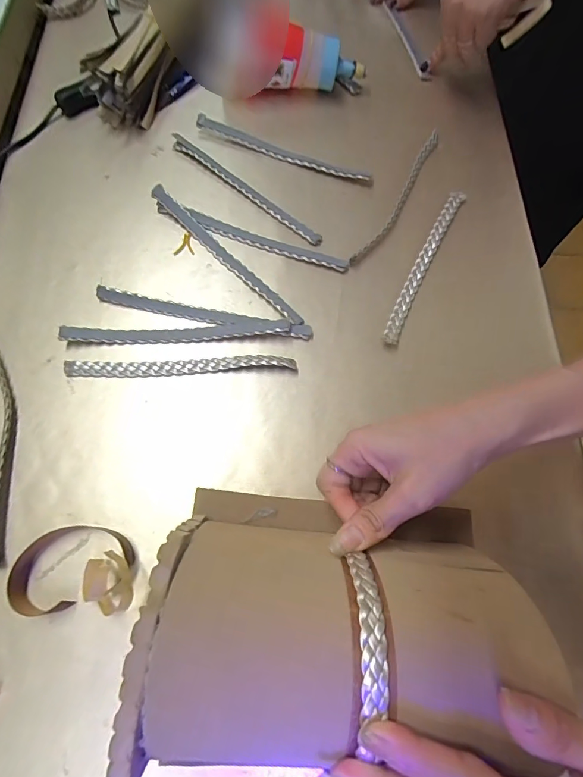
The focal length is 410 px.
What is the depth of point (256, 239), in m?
0.385
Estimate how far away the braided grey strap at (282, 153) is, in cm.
42.5
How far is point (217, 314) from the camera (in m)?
0.353
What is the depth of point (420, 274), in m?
0.381
